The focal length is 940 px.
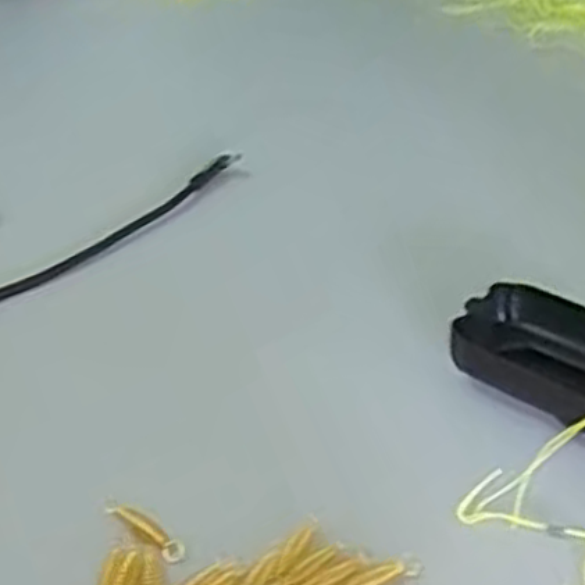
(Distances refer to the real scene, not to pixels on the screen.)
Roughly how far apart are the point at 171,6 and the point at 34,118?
0.16 m

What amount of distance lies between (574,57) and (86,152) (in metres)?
0.44

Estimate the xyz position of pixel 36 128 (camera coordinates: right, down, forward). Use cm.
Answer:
(-22.7, -14.6, 82.2)

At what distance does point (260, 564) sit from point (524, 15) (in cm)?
53.1

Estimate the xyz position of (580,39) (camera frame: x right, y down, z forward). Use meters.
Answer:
(0.200, -0.177, 0.677)

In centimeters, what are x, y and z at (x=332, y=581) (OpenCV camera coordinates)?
(1.2, 9.0, 29.5)

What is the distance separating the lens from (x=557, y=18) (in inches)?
27.69

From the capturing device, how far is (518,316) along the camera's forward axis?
15.51 inches

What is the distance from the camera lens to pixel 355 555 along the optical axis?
1.003ft

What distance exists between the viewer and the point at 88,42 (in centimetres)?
76.7

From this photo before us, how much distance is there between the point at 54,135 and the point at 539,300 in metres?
0.57

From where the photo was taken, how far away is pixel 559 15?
709mm

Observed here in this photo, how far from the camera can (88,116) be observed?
0.81 meters

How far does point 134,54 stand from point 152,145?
13.1 cm

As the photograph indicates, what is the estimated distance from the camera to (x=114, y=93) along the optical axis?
82.0 centimetres

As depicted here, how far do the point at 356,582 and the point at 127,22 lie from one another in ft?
1.88

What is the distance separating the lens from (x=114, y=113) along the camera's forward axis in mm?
847

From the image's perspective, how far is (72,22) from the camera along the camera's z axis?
0.75 m
